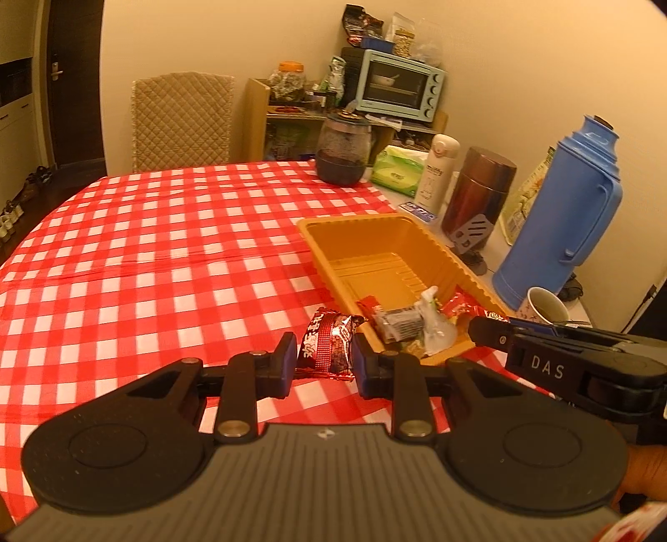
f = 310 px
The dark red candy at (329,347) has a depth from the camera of 15.2 centimeters.
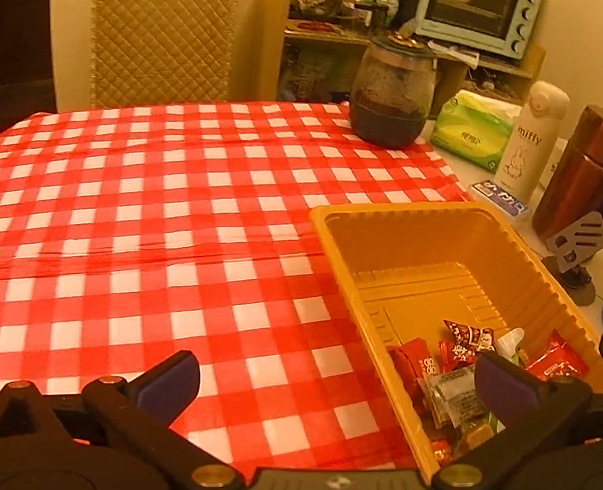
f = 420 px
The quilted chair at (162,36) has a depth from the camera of 106.9 centimeters.
